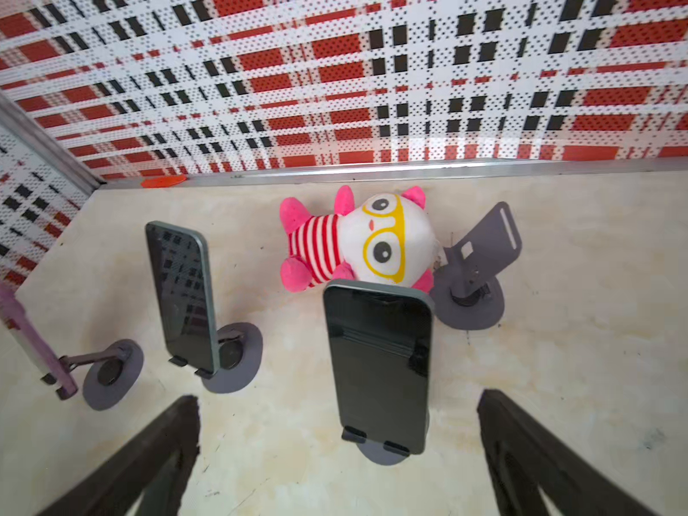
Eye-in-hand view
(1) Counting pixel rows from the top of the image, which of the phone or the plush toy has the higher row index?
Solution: The phone.
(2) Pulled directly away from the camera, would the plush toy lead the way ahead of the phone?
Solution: Yes.
